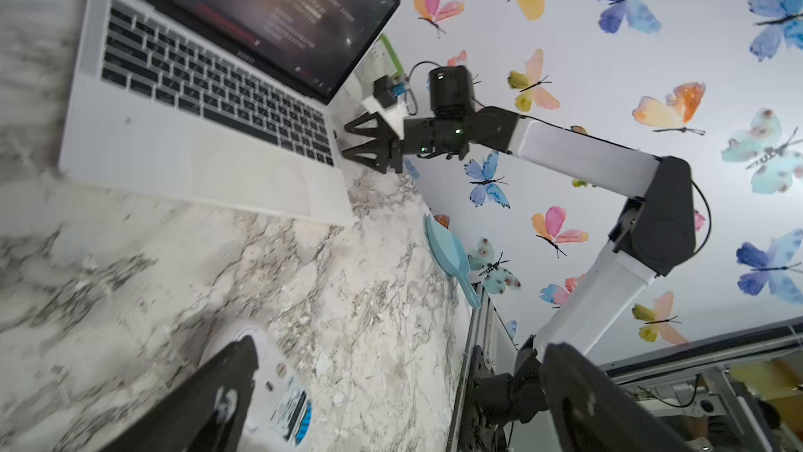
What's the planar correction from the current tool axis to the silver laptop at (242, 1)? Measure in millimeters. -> Shift 182 millimeters to the left and 102 millimeters up.
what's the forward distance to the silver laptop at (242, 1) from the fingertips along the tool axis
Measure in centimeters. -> 35.0 centimeters.
